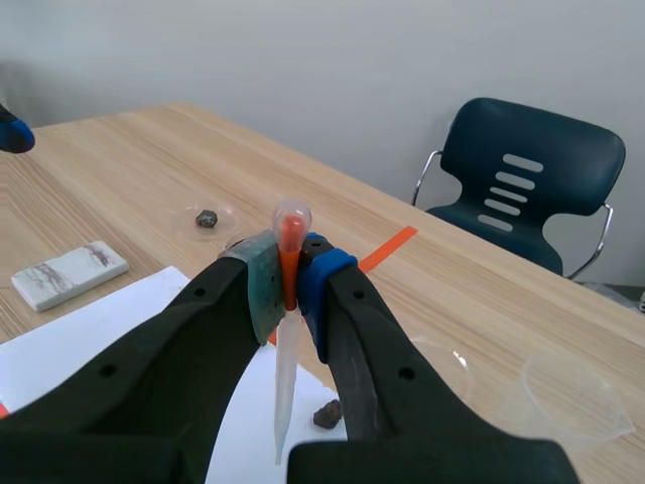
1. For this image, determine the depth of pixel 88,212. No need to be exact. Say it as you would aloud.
Five hundred fifty-four millimetres.
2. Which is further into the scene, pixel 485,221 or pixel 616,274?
Pixel 616,274.
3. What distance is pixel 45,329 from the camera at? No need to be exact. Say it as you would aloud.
Three hundred ninety millimetres.
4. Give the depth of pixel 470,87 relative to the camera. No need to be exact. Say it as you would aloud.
One thousand ninety-six millimetres.
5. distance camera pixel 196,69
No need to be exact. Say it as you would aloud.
One thousand one hundred thirty-four millimetres.
